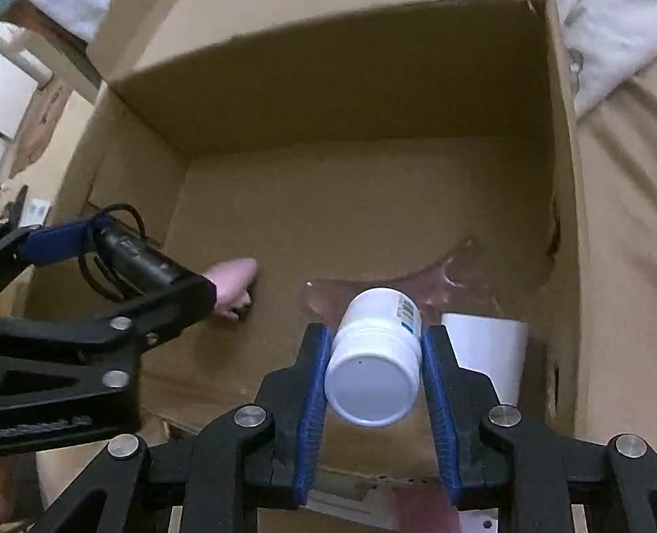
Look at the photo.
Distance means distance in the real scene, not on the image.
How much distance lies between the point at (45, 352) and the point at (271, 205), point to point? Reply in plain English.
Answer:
The actual distance between the point at (45, 352) and the point at (271, 205) is close to 19.0 cm.
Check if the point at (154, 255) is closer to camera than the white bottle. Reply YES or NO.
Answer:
NO
